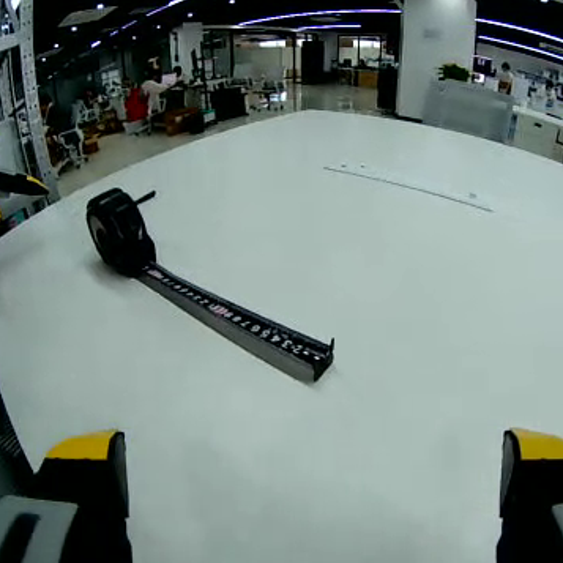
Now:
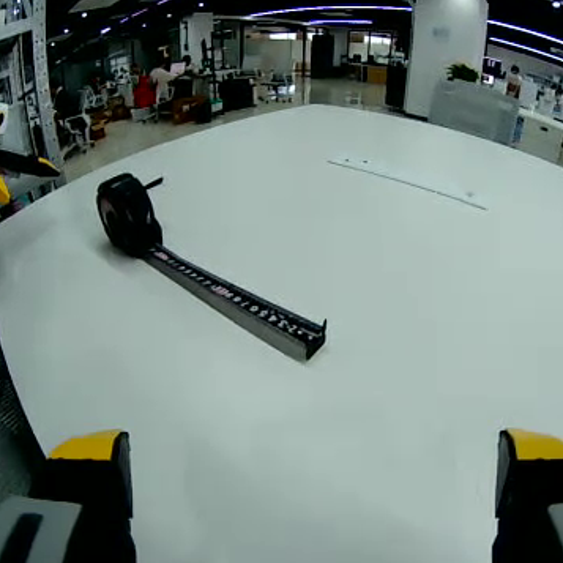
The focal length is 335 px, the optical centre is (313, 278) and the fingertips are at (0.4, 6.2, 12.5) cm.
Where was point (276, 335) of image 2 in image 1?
[281, 356]
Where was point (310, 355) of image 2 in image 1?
[317, 376]
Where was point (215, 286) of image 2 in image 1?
[213, 305]
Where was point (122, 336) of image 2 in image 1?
[117, 362]
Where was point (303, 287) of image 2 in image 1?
[306, 303]
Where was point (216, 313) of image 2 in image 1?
[216, 334]
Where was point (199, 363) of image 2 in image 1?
[199, 389]
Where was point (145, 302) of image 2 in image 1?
[141, 323]
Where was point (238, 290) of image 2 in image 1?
[238, 309]
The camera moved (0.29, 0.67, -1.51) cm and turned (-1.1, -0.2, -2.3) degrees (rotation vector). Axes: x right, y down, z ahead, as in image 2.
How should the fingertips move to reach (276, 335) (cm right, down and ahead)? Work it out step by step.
In image 1: (281, 356)
Lens distortion: small
Corrected for the turn = (281, 356) rotated by (1.1, 0.2, 2.3) degrees = (279, 348)
Parallax in y = 348 - 335 = 13 px
Pixels from centre = 348 - 278 = 70 px
Depth = (focal length * move down - pixels from centre * move ahead) / parallax = (335 * 0.67 - 70 * (-1.51)) / 13 = (224.45 - (-105.7)) / 13 = 330.15 / 13 = 25.4 cm
Right of the camera = (x - centre x) * depth / focal length = (276 - 313) * 25.4 / 335 = -2.8 cm
Down from the camera = (y - centre y) * depth / focal length = (335 - 278) * 25.4 / 335 = 4.3 cm
From the fingertips = (right, down, depth) - fingertips = (-2.8, 4.3, 25.4) - (0.4, 6.2, 12.5) = (-3.2, -1.9, 12.9) cm
Between the fingers? no
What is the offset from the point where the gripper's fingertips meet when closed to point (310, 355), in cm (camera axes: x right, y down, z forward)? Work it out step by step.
In image 1: (317, 376)
Lens distortion: too large to triangulate
Depth ~ 24.0 cm
Right of the camera = (x - centre x) * depth / focal length = (310 - 313) * 24.0 / 335 = -0.2 cm
Down from the camera = (y - centre y) * depth / focal length = (355 - 278) * 24.0 / 335 = 5.5 cm
From the fingertips = (right, down, depth) - fingertips = (-0.2, 5.5, 24.0) - (0.4, 6.2, 12.5) = (-0.6, -0.7, 11.5) cm
Between the fingers? no
